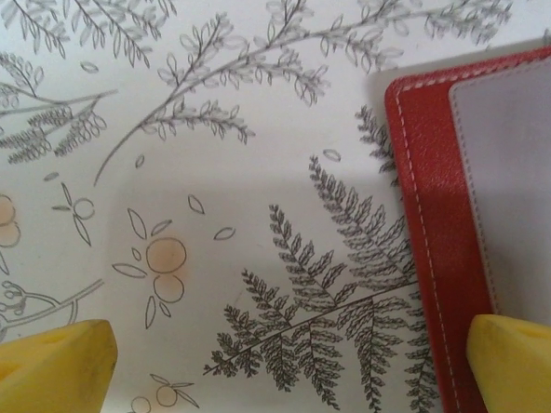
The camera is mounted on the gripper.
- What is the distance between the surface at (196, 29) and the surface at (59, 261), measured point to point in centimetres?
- Approximately 8.4cm.
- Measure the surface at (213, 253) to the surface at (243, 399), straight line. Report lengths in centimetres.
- It comes to 4.5cm.
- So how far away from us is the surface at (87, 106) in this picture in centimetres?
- Close to 11.4cm.
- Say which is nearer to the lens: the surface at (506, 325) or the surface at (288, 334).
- The surface at (506, 325), I think.
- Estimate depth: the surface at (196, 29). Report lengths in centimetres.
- The depth is 10.8cm.
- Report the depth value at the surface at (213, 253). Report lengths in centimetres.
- It's about 10.9cm away.
